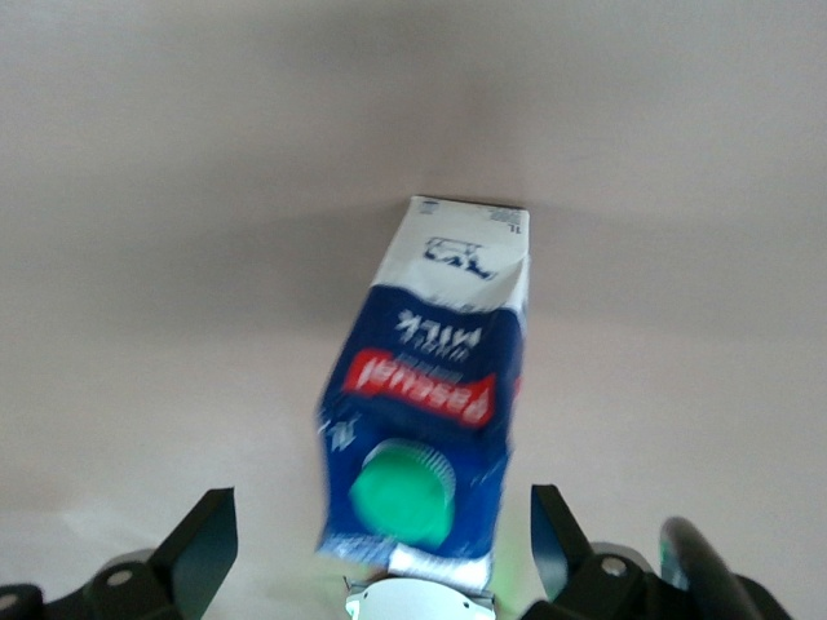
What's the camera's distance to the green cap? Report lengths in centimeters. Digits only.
17.1
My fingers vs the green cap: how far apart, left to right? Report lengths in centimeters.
right 0.6
